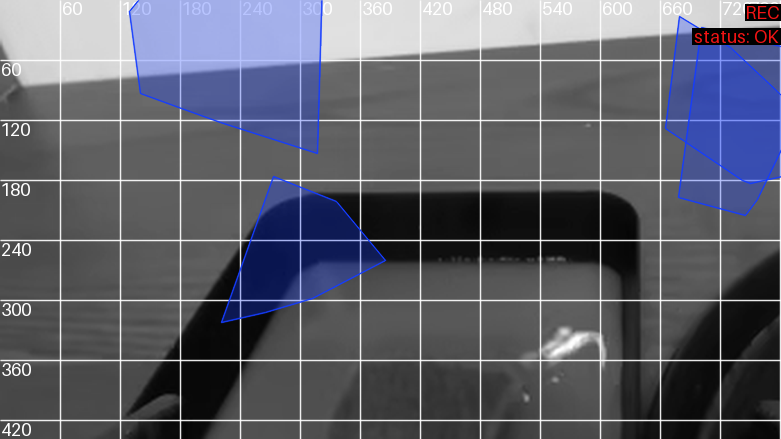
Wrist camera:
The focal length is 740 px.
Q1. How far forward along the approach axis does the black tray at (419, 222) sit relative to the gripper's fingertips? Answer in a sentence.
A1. Moving straight along its axis, the tool tip reaches the level of the black tray at (419, 222) after 25.8 cm.

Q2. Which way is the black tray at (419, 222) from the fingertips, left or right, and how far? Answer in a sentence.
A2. The off-center distance of the black tray at (419, 222) from the gripper centerline is 2.5 cm to the left.

